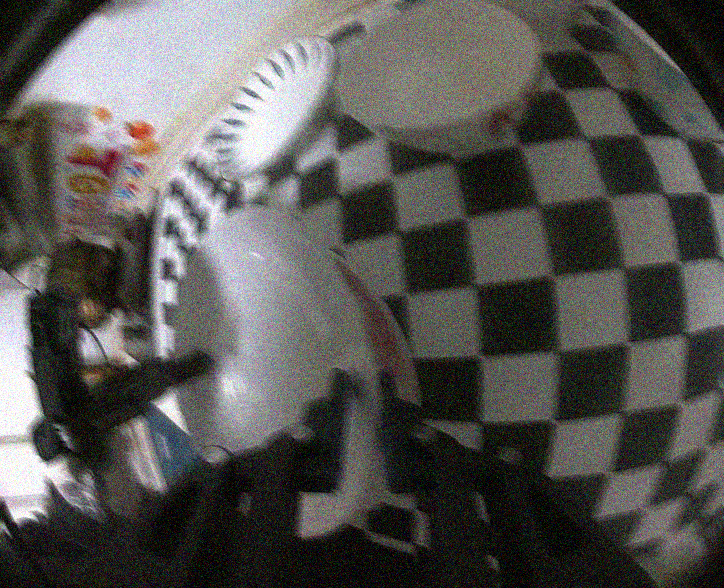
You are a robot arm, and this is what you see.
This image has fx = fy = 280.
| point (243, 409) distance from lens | 20 cm |
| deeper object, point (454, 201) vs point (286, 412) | point (286, 412) |
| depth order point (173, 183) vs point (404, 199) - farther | point (173, 183) |
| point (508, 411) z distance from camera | 14 cm |
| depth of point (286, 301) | 18 cm |
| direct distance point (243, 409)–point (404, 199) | 20 cm |
